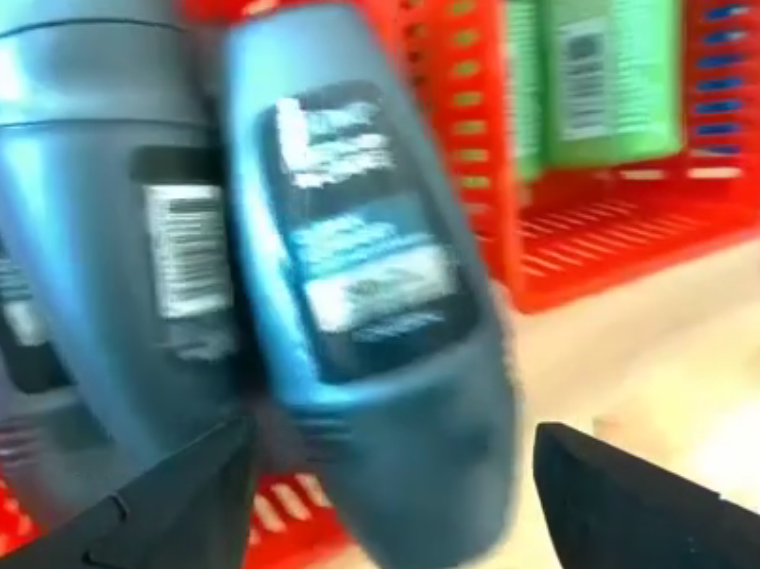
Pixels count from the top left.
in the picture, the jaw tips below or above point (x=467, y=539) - Above
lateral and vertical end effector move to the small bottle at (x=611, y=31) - Right: 7 cm, up: 8 cm
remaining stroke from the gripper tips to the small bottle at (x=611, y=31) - 11 cm
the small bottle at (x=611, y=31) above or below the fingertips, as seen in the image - Above
